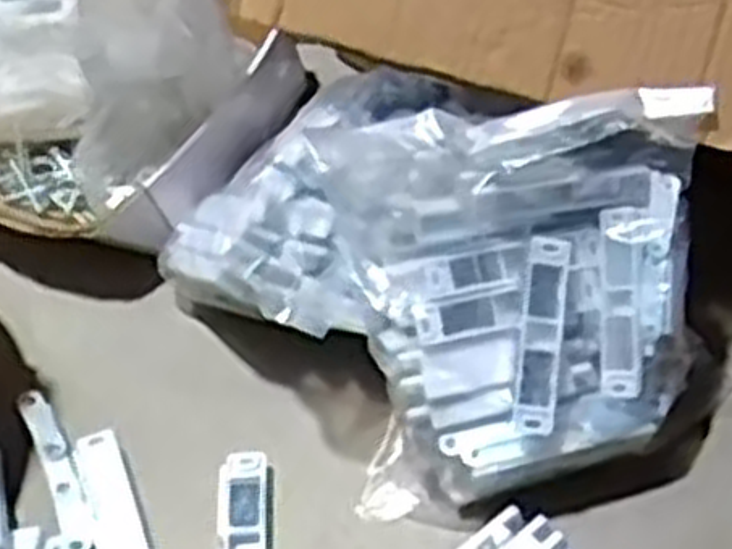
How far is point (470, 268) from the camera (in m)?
0.55
